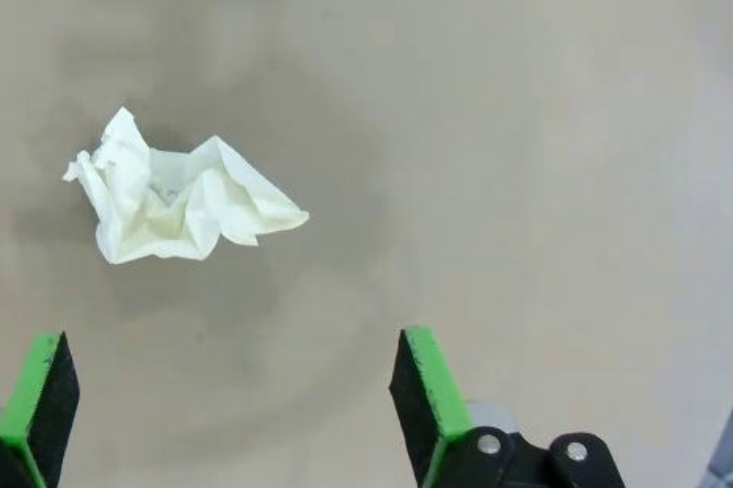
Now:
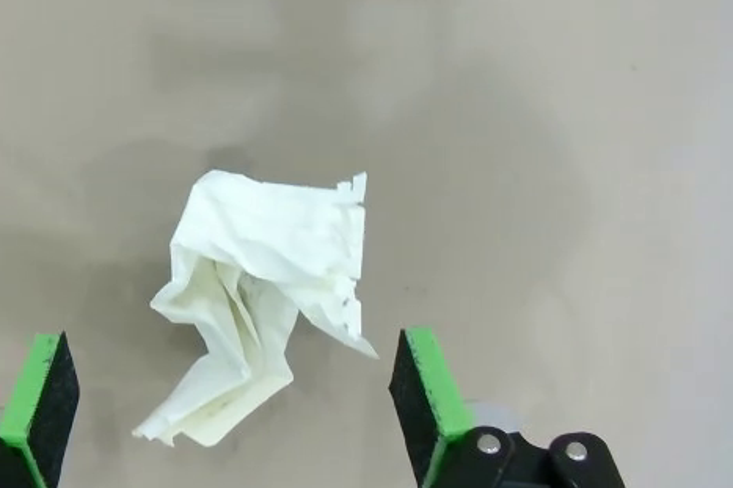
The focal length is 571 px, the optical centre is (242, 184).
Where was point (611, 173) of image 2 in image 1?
out of view
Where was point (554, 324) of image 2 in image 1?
[439, 54]
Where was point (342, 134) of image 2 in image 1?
out of view
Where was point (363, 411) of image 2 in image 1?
[299, 127]
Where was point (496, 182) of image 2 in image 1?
out of view
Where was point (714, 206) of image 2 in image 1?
out of view
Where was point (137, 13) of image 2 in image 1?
out of view
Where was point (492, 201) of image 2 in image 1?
out of view
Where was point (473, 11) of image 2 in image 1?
out of view
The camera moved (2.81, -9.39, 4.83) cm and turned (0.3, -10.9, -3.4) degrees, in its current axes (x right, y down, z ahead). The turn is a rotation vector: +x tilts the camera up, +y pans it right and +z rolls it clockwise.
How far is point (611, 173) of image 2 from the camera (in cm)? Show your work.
Same point in image 1: out of view, so can't triangulate
Depth by eye ≈ 15.2 cm
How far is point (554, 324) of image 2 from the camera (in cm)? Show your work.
Same point in image 1: (439, 54)
Lens distortion: too large to triangulate
Depth by eye ≈ 16.3 cm
